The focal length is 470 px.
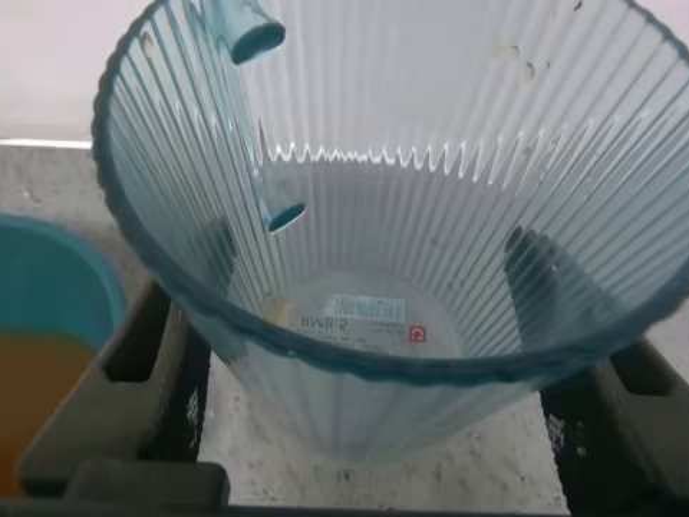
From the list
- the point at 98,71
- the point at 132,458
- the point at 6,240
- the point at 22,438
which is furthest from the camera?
the point at 98,71

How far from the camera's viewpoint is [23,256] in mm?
199

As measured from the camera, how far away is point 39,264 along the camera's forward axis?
0.660 feet

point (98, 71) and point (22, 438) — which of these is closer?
point (22, 438)

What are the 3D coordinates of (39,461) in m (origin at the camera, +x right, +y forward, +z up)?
(-0.042, 0.062, -0.028)

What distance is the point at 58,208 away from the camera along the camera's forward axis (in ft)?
0.934

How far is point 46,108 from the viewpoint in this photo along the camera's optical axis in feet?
0.938

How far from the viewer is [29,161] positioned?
11.82 inches

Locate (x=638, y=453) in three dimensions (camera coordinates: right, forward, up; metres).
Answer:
(0.044, 0.071, -0.029)

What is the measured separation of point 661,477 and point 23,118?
14.14 inches

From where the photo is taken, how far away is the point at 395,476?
0.761 ft

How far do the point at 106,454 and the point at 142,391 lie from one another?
1.2 centimetres

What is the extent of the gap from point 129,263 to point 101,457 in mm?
231

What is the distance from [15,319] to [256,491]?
150mm

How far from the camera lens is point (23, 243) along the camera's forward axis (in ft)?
0.631

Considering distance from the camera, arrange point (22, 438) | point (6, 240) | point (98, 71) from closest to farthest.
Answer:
point (6, 240) < point (22, 438) < point (98, 71)

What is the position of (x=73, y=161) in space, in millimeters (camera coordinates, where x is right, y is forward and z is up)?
(-181, 304, 65)

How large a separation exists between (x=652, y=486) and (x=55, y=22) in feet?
1.003

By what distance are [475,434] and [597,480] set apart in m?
0.177

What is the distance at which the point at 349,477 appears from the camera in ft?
0.751

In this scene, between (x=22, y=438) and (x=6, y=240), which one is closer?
(x=6, y=240)

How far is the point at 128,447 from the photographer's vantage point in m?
0.066
